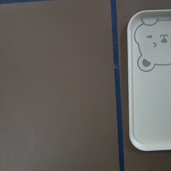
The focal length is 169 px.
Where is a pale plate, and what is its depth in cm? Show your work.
Location: (169, 105)
Opposite edges: (167, 9), (170, 149)
Apparent size = √((170 − 167)² + (149 − 9)²) = 140 px
Actual size ≈ 27.0 cm
Depth = focal length × actual size ÷ apparent size = 169 × 27.0 ÷ 140 = 32.6 cm
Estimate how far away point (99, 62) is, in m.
0.327
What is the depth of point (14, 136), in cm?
34.3
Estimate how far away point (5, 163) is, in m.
0.349
